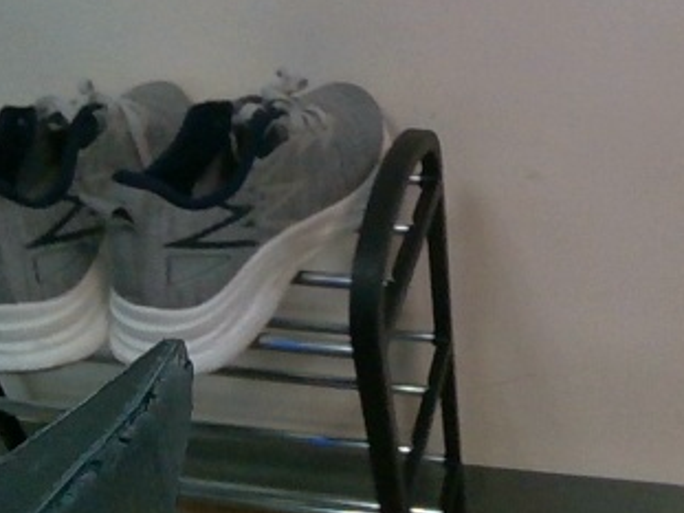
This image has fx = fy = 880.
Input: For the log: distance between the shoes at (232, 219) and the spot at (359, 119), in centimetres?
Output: roughly 13.2 centimetres
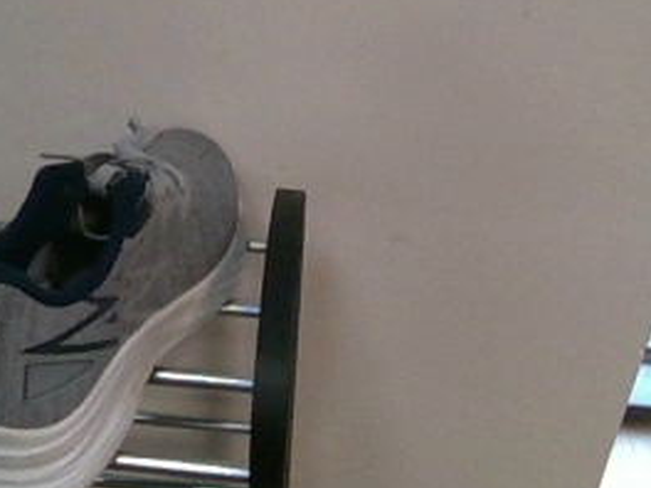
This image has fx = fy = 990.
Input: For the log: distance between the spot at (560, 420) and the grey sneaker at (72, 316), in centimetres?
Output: roughly 45.3 centimetres
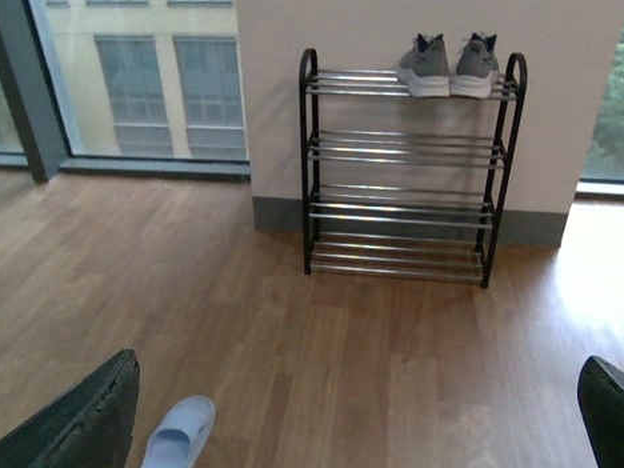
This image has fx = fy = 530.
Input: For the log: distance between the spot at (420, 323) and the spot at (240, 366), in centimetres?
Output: roughly 42.7 centimetres
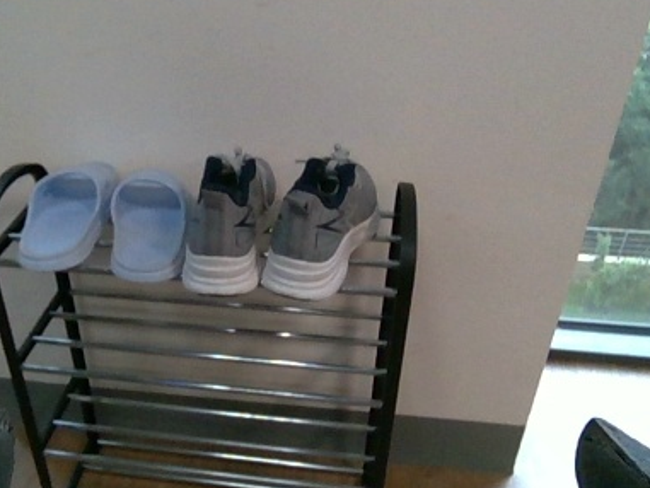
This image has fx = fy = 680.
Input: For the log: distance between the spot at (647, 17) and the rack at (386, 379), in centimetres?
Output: roughly 45.1 centimetres
